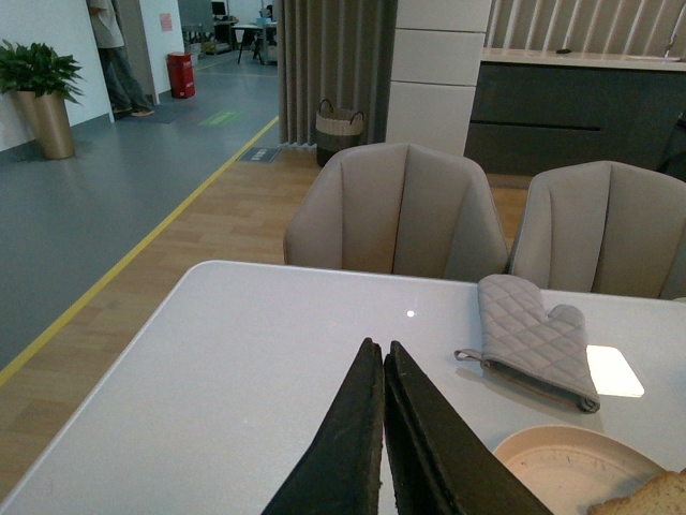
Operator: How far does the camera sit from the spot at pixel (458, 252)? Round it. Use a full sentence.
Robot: Along the camera's viewing axis, the spot at pixel (458, 252) is 0.91 m out.
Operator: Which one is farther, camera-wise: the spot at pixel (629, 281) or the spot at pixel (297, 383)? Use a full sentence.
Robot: Seen from the camera, of the spot at pixel (629, 281) and the spot at pixel (297, 383) the further one is the spot at pixel (629, 281).
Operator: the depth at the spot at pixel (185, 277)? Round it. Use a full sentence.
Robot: Relative to the camera, the spot at pixel (185, 277) sits at a depth of 0.78 m.
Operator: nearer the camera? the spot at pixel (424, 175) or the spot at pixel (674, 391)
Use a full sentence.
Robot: Between the spot at pixel (424, 175) and the spot at pixel (674, 391), the one more in the foreground is the spot at pixel (674, 391).
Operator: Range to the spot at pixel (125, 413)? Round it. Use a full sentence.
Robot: The range from the camera to the spot at pixel (125, 413) is 0.51 m.
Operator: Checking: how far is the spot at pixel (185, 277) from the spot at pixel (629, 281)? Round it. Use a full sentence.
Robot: A straight line from the spot at pixel (185, 277) to the spot at pixel (629, 281) would be 0.90 m long.
